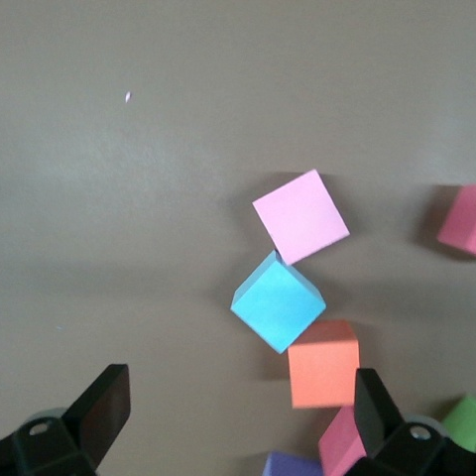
* **breadth of the pink block at (301, 220):** 5.8 centimetres
* **camera-nearest of the green block at (472, 421) and the pink block at (301, 220):** the pink block
